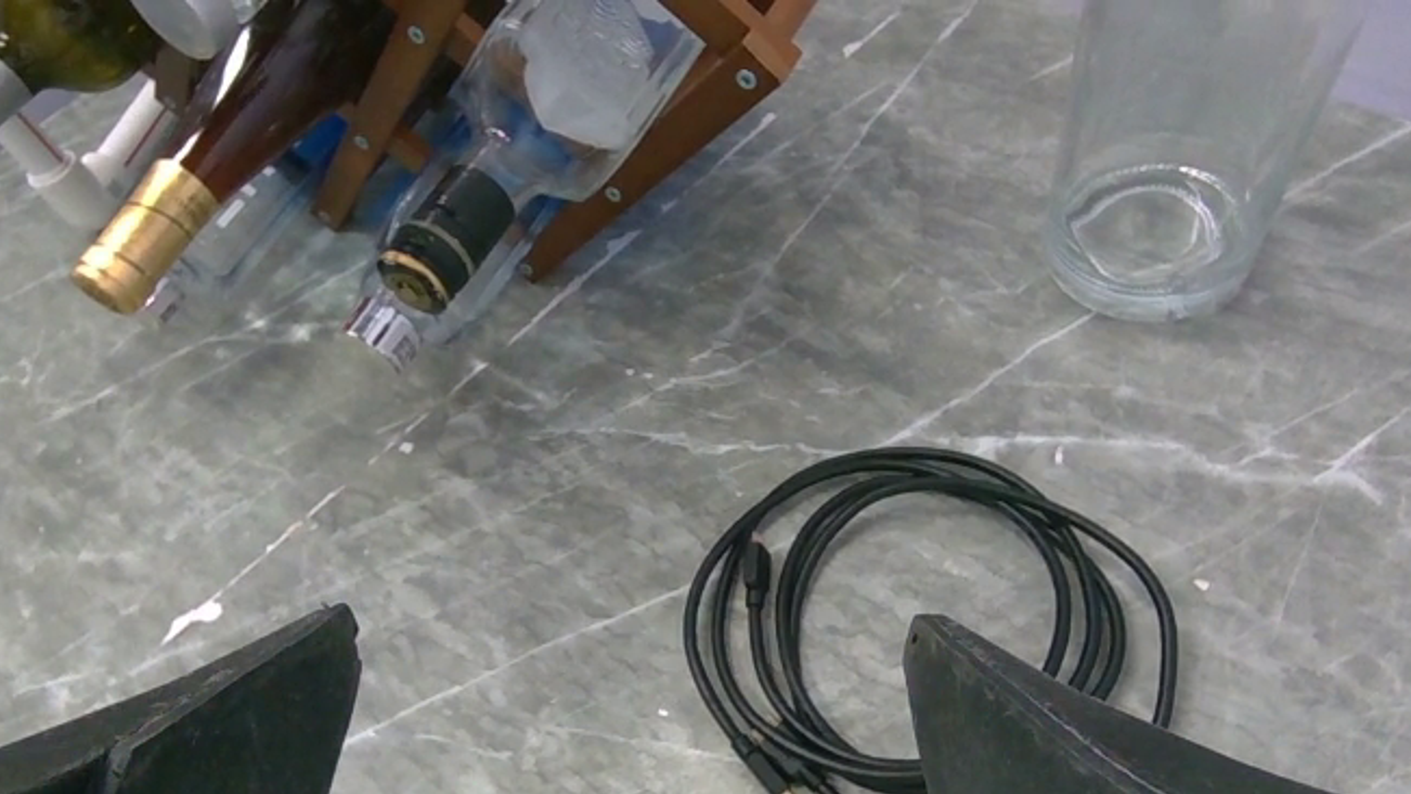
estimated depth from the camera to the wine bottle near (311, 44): 412 mm
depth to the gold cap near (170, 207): 391 mm
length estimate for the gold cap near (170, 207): 65 mm
